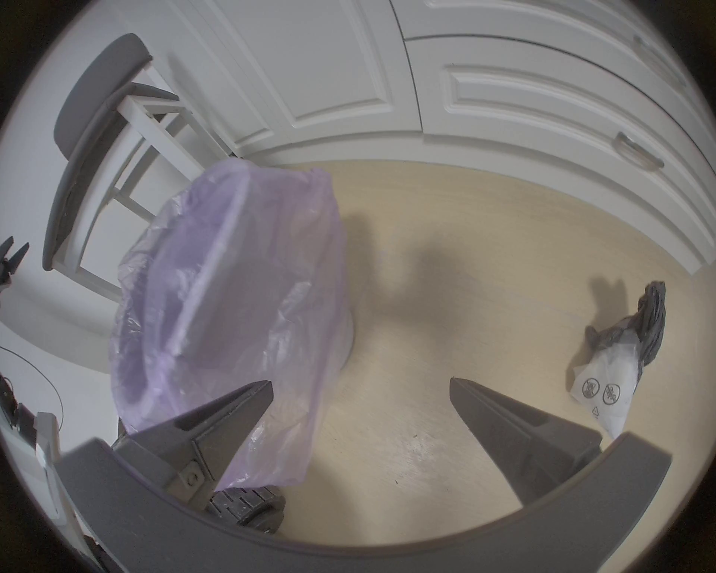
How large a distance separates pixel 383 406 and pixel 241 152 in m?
0.961

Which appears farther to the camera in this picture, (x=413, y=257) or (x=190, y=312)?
(x=413, y=257)

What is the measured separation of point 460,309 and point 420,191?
252mm

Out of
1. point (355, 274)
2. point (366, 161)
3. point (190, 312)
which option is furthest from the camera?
point (366, 161)

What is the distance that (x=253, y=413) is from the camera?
67 mm

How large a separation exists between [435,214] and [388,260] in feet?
0.409

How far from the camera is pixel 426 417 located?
0.693 ft

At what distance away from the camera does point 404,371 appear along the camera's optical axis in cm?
24.5

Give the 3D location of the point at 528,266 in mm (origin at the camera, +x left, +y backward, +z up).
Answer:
(-260, -235, 31)

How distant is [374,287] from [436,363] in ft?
0.488

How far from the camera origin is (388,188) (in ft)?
1.286

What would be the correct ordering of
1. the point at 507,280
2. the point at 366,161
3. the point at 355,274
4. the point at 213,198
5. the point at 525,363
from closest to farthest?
1. the point at 213,198
2. the point at 525,363
3. the point at 507,280
4. the point at 355,274
5. the point at 366,161

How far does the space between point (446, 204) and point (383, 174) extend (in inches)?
7.13

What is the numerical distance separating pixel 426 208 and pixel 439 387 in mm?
302

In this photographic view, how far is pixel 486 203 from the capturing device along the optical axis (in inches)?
11.79

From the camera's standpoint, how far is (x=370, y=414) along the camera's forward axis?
0.773 feet

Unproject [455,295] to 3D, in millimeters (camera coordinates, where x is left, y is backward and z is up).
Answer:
(-140, -262, -13)

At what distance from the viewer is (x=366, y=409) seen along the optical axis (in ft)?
0.787

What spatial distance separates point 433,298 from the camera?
27.2 centimetres

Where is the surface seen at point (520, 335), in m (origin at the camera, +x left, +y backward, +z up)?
(-0.217, -0.208, -0.065)

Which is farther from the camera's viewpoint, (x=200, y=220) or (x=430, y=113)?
(x=430, y=113)

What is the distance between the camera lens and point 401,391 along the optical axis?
0.236 meters

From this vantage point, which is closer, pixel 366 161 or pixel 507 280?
pixel 507 280
